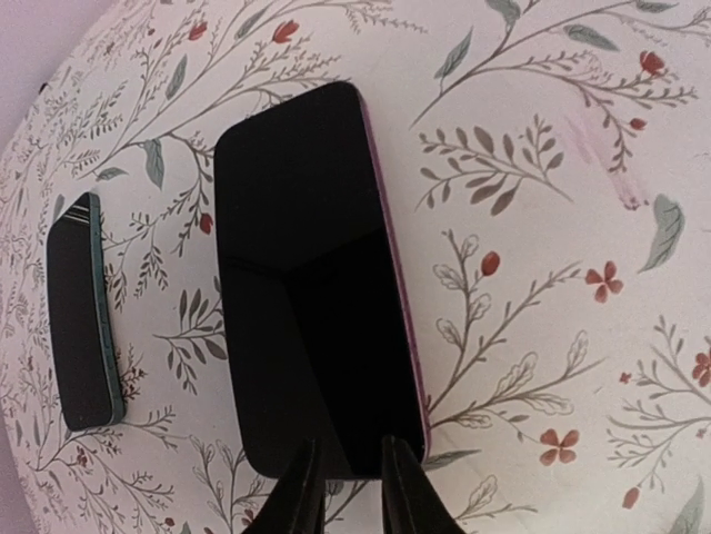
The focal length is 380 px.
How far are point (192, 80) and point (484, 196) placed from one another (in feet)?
0.554

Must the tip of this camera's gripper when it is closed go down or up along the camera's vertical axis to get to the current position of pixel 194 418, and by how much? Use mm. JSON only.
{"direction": "down", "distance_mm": 20}

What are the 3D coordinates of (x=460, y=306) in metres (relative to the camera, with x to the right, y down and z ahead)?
(0.035, 0.014, 0.118)

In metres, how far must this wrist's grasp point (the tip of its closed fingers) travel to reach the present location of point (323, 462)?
0.031

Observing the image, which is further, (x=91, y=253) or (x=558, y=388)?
(x=91, y=253)

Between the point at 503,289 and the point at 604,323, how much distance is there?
0.117 ft

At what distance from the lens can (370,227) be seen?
123 mm

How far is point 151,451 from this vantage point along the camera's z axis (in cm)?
16.4

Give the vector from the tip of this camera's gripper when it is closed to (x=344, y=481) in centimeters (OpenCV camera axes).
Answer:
(-0.3, 2.9, 3.1)

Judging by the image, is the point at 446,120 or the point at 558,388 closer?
the point at 558,388

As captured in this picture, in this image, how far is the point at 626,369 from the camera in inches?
3.74

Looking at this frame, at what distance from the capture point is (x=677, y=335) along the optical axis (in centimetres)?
8.9

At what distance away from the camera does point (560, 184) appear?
11.0 centimetres

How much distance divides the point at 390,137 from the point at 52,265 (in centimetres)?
24.1

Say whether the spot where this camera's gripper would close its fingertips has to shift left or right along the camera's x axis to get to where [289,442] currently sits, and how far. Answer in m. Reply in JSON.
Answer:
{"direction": "left", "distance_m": 0.023}

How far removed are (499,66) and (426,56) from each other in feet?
0.097

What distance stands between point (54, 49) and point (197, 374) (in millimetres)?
418

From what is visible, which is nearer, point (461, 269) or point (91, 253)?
point (461, 269)

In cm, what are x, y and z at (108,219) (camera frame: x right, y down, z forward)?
(-14.9, -2.6, 19.8)

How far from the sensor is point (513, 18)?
0.398 feet

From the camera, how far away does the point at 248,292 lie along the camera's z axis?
0.138m

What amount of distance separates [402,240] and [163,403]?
0.138 meters

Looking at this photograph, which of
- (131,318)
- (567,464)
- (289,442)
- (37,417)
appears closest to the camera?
(567,464)

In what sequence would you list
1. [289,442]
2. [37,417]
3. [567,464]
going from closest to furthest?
[567,464]
[289,442]
[37,417]

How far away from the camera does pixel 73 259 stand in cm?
19.7

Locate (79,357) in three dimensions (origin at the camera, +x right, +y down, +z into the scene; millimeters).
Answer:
(-163, 57, 182)

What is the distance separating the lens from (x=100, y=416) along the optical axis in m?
0.168
